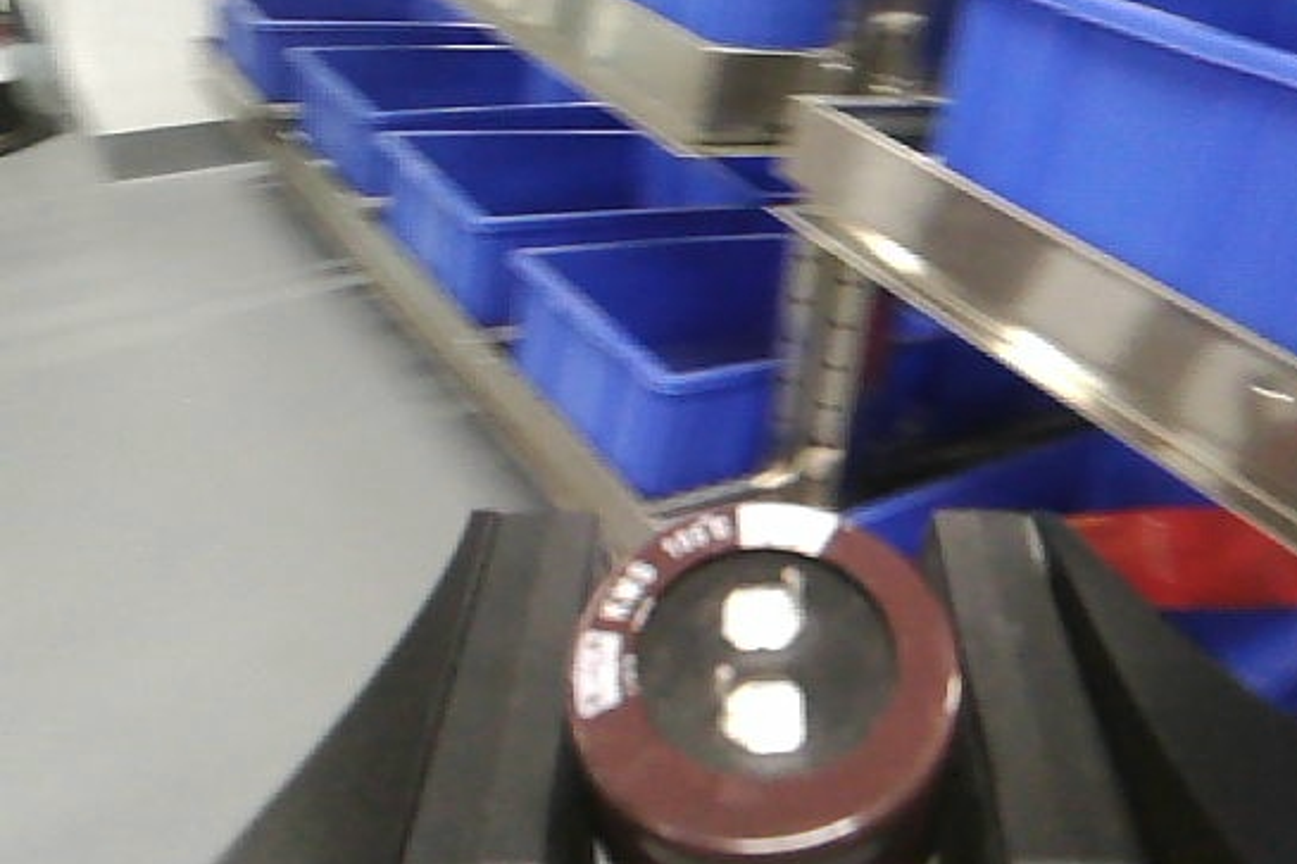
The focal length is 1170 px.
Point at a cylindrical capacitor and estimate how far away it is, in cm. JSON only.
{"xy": [765, 696], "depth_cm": 9.7}
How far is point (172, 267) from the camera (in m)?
2.43
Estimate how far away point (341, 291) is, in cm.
239.6
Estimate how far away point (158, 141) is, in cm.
276.6
